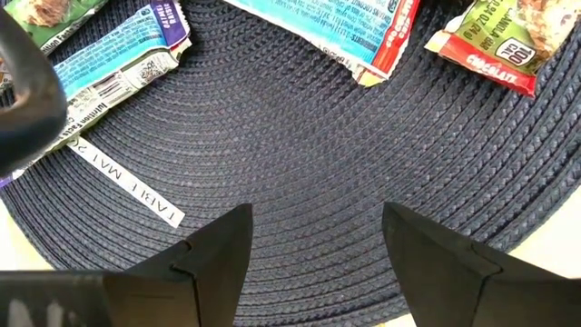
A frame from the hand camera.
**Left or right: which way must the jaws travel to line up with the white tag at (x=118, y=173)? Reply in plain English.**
From what I can see, left.

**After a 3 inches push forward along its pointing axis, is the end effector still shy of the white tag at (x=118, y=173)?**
no

